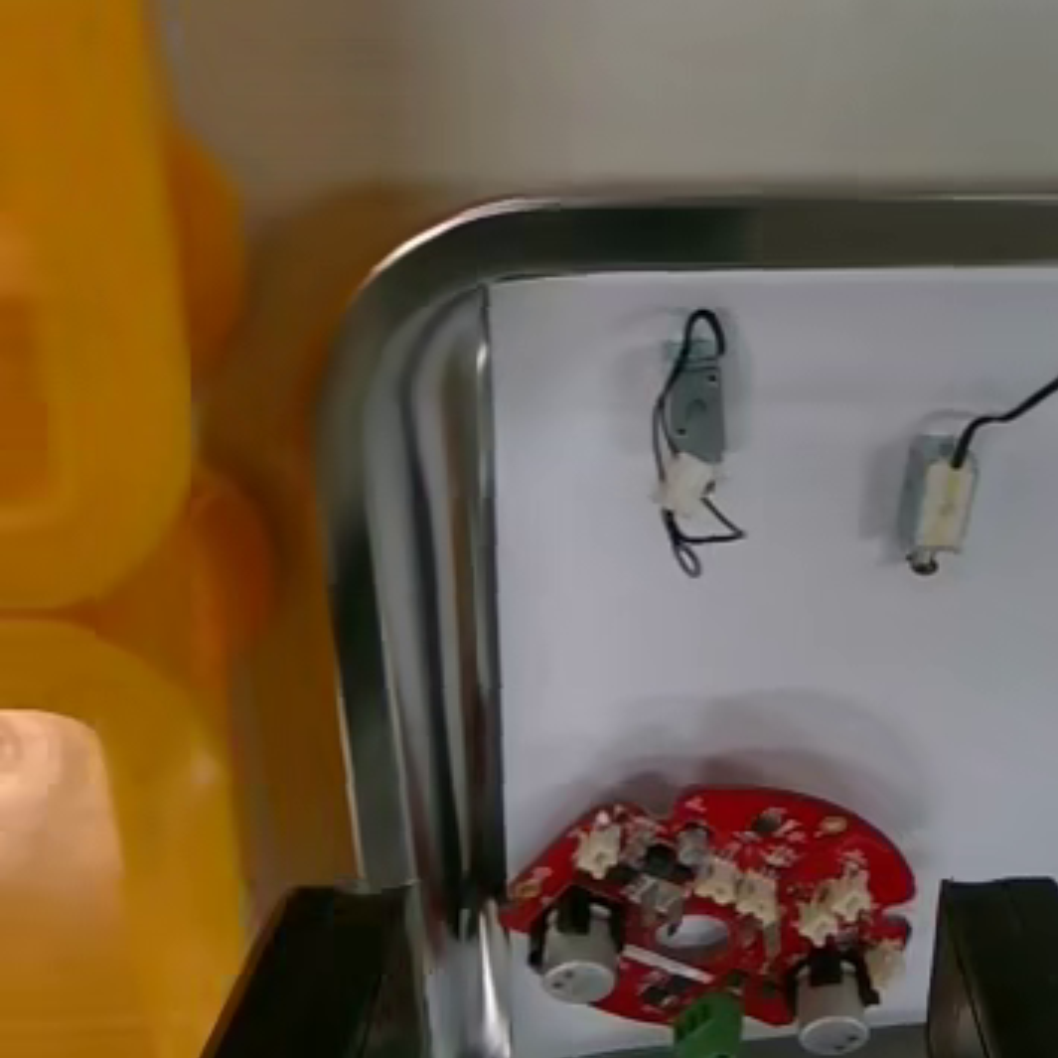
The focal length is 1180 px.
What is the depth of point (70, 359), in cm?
13.7
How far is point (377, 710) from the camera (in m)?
0.208
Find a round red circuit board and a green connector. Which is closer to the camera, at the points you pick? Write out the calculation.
Round red circuit board: pixel (716, 889), depth ≈ 25.1 cm
Green connector: pixel (707, 1035), depth ≈ 27.6 cm
Compare the depths: 25.1 < 27.6
Closer to the camera: round red circuit board
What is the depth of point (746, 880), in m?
0.254
